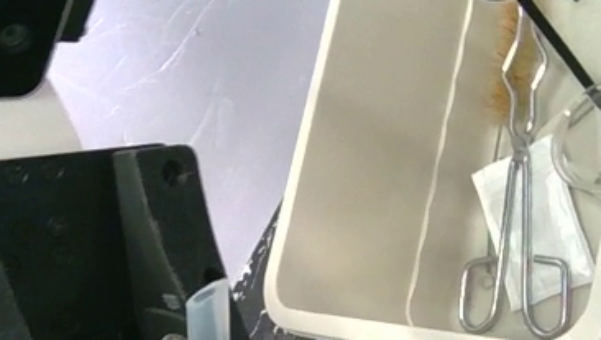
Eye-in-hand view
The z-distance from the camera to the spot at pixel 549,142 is 46.0 centimetres.
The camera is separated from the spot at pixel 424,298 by 47.3 centimetres.
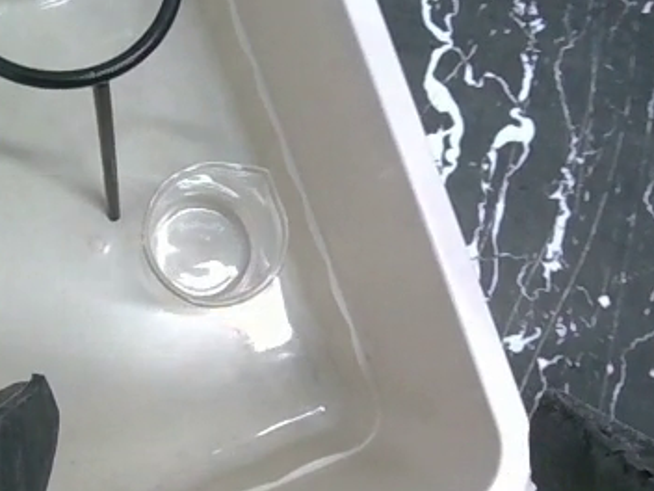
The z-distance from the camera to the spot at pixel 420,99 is 41.9 centimetres.
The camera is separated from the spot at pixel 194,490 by 36.1 centimetres.
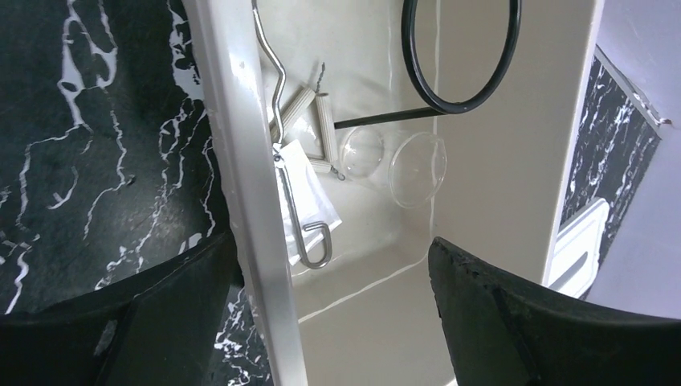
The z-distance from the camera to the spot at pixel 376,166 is 32.3 centimetres.
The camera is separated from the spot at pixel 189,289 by 10.3 centimetres.
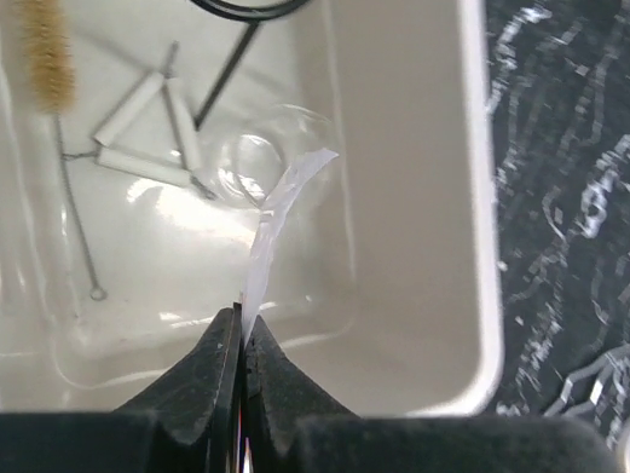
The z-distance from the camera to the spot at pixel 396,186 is 27.7 centimetres.
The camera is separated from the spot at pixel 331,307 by 34.2 centimetres.
